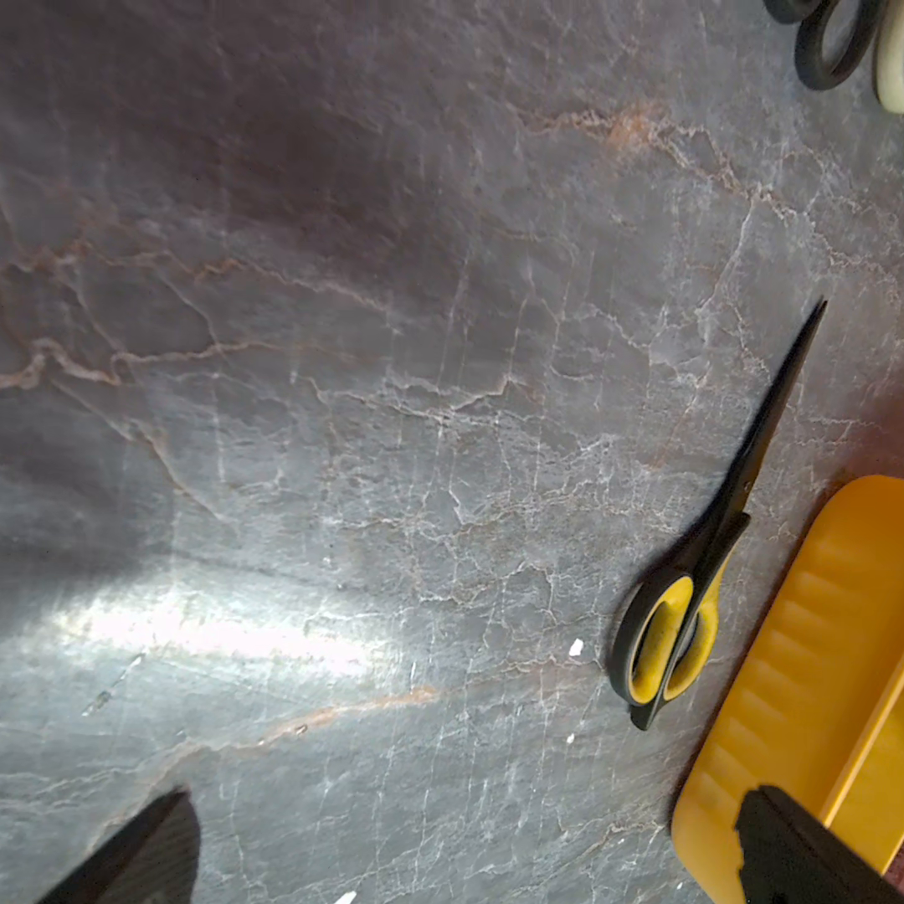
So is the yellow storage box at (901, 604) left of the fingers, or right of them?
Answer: right
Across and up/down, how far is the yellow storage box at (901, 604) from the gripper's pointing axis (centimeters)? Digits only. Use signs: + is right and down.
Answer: (18.3, 5.7)
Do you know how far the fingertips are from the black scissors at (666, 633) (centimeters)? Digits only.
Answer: 15.7
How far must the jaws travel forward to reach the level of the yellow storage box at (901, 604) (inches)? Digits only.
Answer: 5.1
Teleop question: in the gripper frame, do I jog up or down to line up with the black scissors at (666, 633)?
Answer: down
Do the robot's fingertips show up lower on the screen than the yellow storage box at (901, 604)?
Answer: yes
